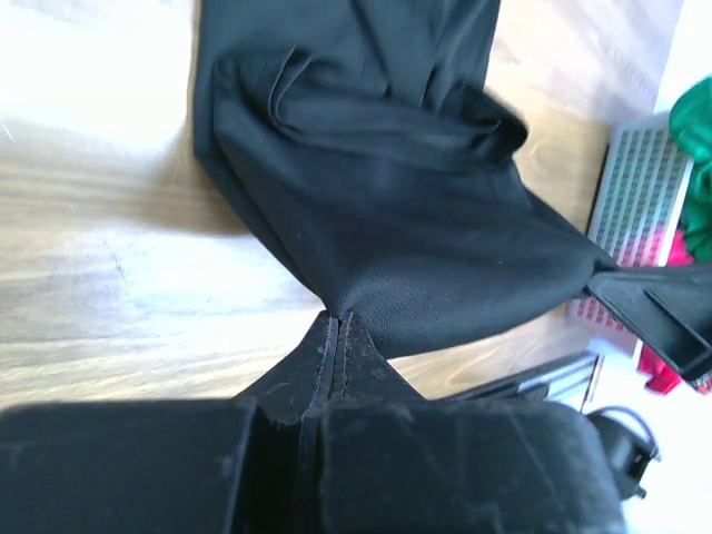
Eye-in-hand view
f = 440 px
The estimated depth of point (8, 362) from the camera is 7 in.
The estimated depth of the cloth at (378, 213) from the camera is 8 in.
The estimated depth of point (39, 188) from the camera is 7 in.
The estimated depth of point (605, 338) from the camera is 22 in.
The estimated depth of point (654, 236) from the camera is 20 in.
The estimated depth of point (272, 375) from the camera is 4 in.
